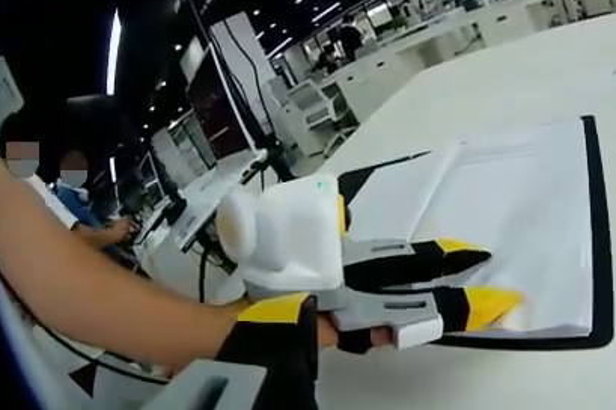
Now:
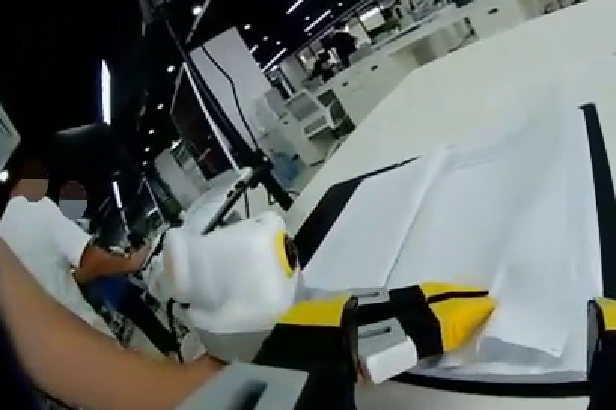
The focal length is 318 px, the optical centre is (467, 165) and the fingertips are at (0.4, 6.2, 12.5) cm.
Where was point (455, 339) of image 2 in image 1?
[478, 323]
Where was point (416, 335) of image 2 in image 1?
[444, 314]
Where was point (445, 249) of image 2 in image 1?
[456, 235]
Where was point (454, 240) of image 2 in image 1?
[465, 226]
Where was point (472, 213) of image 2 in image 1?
[481, 204]
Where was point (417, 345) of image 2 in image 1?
[445, 323]
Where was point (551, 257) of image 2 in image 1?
[552, 250]
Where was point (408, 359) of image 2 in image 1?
[435, 333]
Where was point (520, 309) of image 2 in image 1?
[532, 295]
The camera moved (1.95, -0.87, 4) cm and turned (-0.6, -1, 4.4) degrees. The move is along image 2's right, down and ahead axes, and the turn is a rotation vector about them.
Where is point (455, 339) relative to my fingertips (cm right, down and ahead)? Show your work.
In image 1: (478, 323)
Lens distortion: too large to triangulate
Depth ≈ 17.0 cm
Right of the camera ≈ -0.7 cm
Down from the camera ≈ 10.4 cm
Offset = (right, down, depth) − fingertips = (-0.7, 10.4, 17.0) − (0.4, 6.2, 12.5) = (-1.1, 4.2, 4.5) cm
Between the fingers? no
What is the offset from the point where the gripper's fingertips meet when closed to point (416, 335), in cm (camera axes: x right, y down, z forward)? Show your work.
In image 1: (444, 314)
Lens distortion: too large to triangulate
Depth ≈ 15.5 cm
Right of the camera ≈ -2.8 cm
Down from the camera ≈ 9.3 cm
Offset = (right, down, depth) − fingertips = (-2.8, 9.3, 15.5) − (0.4, 6.2, 12.5) = (-3.2, 3.1, 3.0) cm
Between the fingers? no
